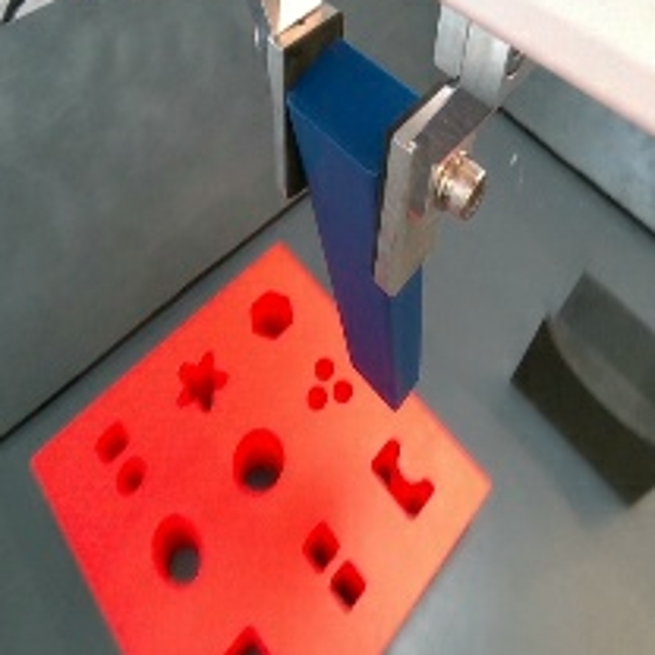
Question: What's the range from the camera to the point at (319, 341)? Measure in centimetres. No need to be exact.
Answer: 39

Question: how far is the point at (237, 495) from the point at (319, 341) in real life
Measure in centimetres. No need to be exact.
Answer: 11

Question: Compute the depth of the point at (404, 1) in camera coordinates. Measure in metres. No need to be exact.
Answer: 0.56

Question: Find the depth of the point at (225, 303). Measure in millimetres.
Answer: 402

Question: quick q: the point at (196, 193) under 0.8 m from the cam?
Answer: yes

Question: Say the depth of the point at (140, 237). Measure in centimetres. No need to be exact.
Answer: 43

